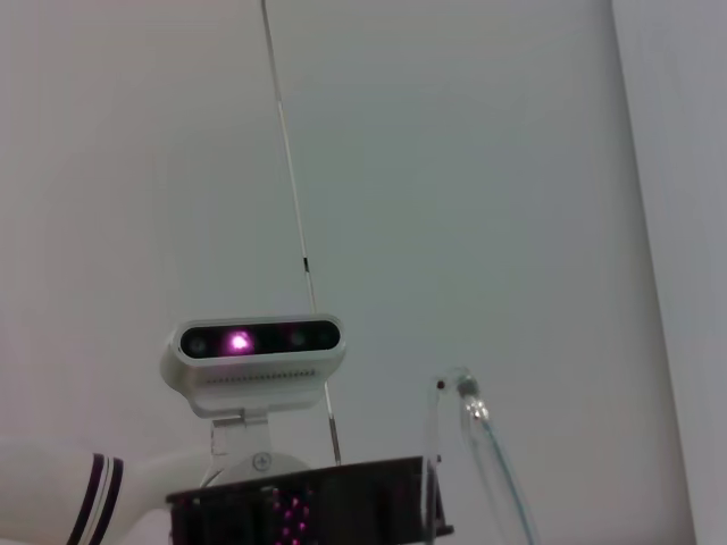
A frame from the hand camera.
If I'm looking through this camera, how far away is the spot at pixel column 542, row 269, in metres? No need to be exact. 0.70
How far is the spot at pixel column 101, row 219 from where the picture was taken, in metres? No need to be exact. 0.65
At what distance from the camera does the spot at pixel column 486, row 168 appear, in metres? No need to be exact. 0.68
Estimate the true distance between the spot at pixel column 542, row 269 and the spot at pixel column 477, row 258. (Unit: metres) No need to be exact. 0.07
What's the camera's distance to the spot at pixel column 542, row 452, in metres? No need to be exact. 0.72
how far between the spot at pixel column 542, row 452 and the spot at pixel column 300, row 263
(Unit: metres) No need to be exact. 0.32
